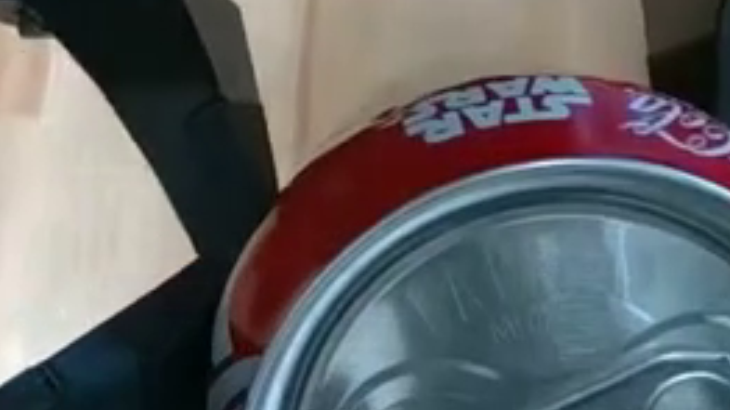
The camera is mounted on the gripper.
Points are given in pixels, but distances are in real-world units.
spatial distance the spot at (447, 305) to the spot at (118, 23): 3 in.
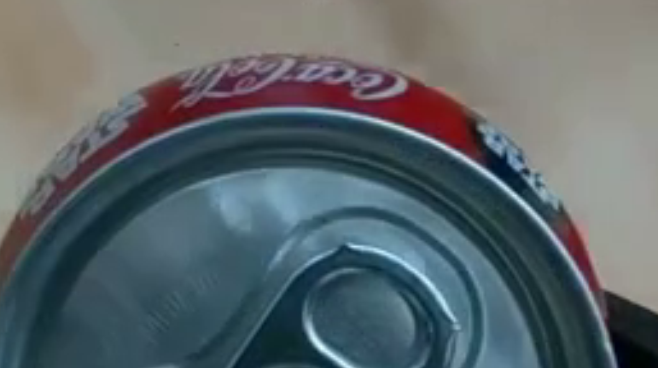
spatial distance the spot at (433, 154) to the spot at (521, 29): 10 in.
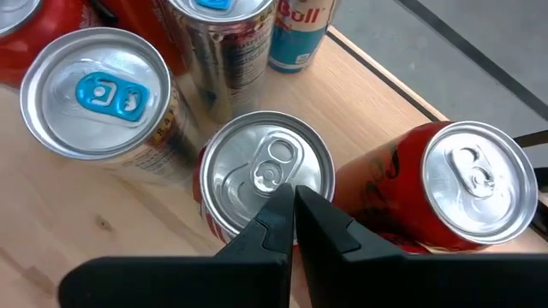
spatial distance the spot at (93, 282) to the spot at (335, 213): 2 in.
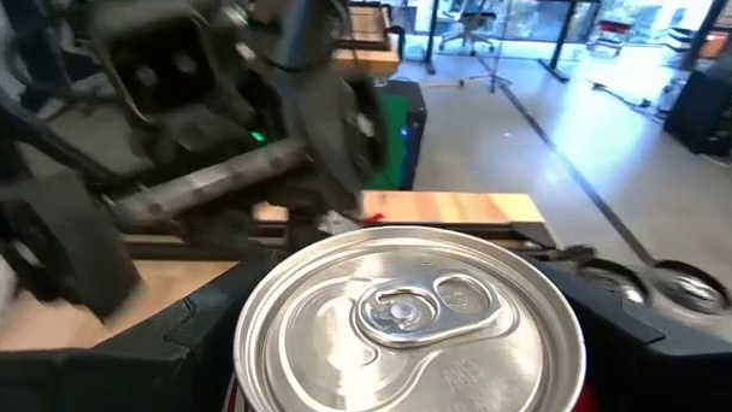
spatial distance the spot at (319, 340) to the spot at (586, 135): 133 in.
